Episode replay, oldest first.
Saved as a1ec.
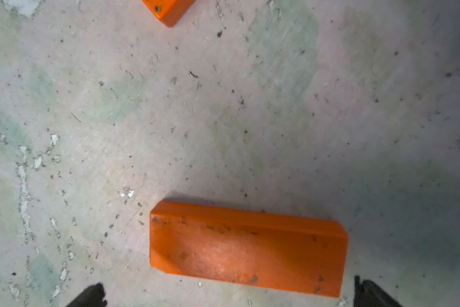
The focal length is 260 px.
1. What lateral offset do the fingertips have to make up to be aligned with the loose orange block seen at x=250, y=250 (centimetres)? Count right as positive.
1.1
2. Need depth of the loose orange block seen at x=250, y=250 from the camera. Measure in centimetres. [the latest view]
11.6
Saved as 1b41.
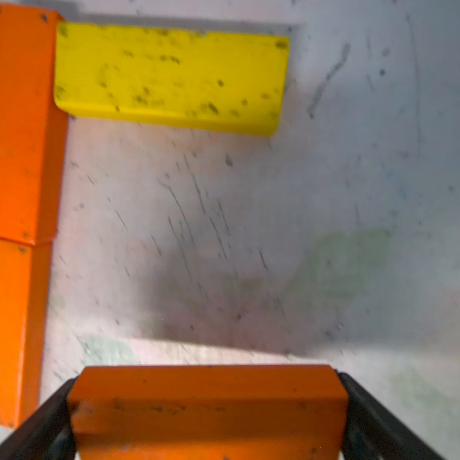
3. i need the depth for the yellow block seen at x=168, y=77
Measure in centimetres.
9.9
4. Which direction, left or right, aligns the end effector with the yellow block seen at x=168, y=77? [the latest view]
left
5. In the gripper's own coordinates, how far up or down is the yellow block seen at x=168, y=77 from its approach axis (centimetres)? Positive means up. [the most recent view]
9.5
